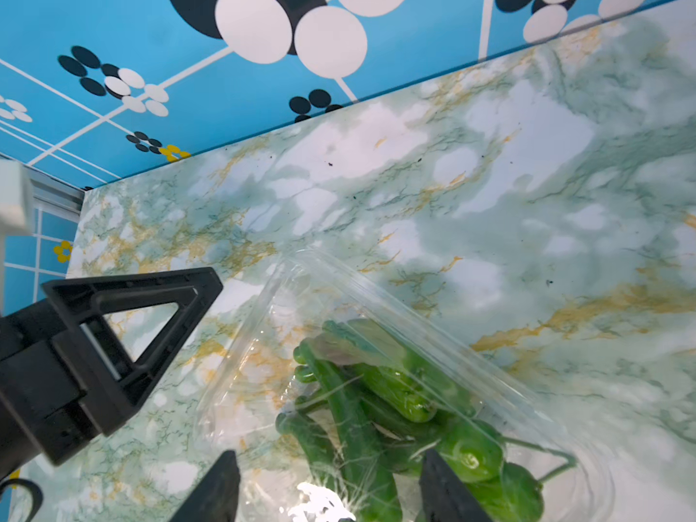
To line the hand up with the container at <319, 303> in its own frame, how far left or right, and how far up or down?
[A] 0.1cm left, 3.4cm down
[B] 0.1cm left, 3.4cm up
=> A
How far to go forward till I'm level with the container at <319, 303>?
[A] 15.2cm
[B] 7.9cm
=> A
